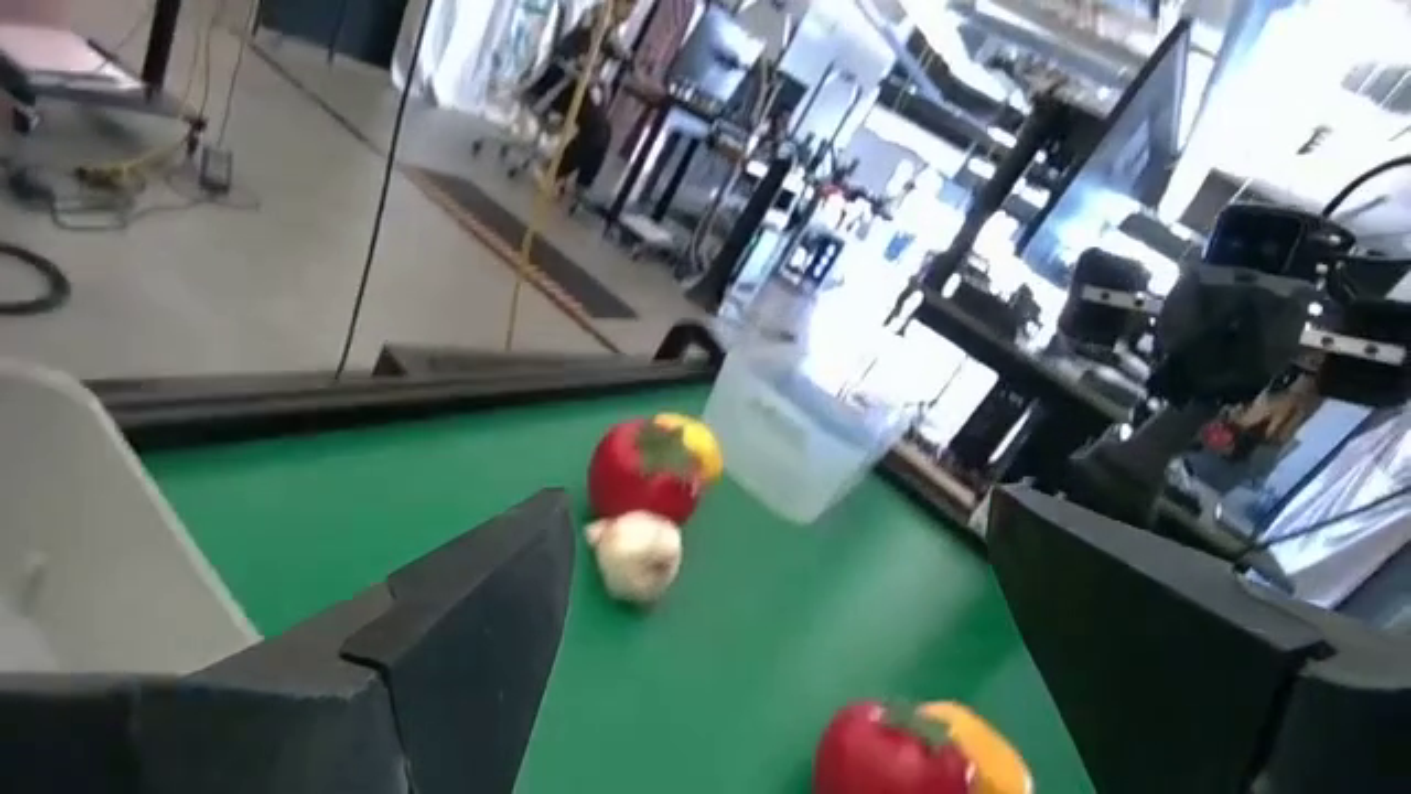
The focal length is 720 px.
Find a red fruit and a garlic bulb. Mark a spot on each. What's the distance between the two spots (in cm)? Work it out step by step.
Red fruit: at (889, 753), depth ≈ 29.9 cm
Garlic bulb: at (633, 541), depth ≈ 37.1 cm
Offset in the image plane ≈ 13.8 cm
Depth offset = 37.1 − 29.9 = 7.2 cm
Distance = √(offset in the image plane² + depth offset²) = √(13.8² + 7.2²) = 15.6 cm
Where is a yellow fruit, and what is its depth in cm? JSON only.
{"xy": [1006, 762], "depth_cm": 35.4}
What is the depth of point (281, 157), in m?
3.040
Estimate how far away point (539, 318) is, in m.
2.976
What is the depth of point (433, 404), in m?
0.436
